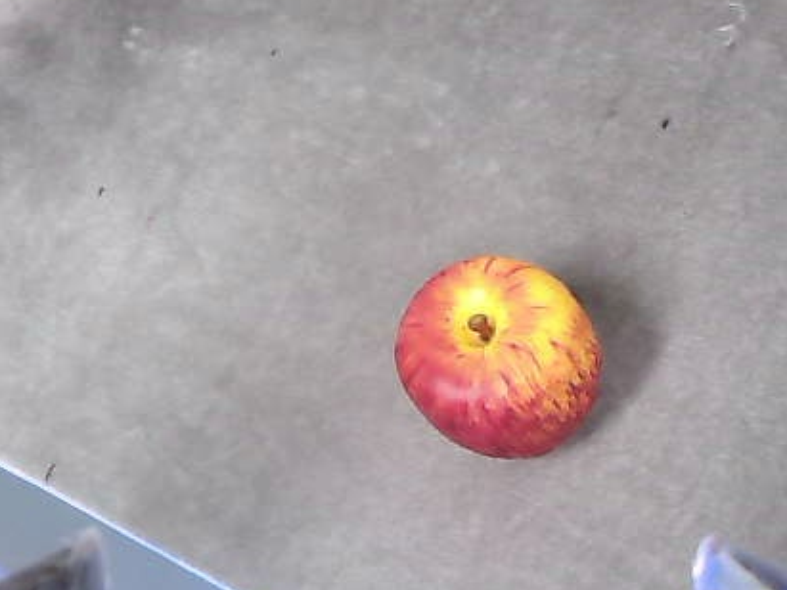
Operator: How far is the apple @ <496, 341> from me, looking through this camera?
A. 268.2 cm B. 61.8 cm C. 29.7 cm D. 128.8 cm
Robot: C
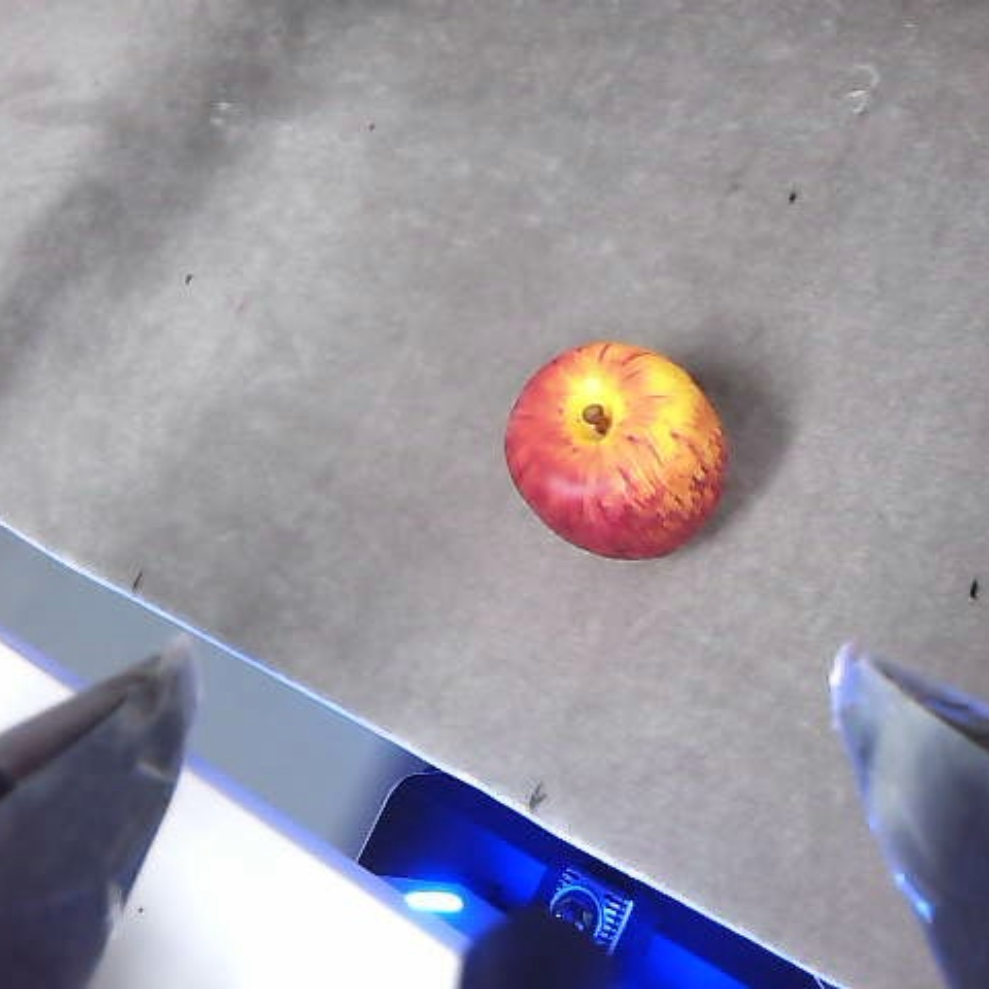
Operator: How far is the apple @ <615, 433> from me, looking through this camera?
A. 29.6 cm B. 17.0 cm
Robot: A
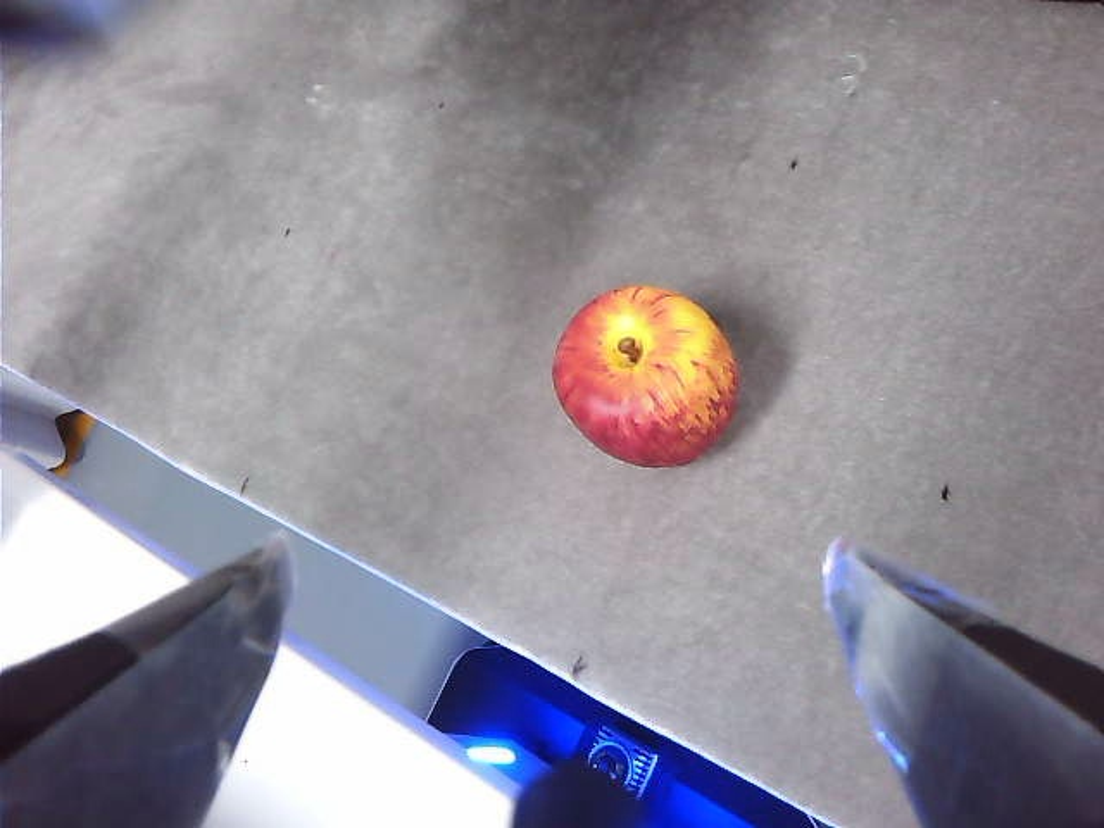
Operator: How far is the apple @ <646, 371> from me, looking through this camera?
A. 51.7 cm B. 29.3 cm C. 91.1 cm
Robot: B
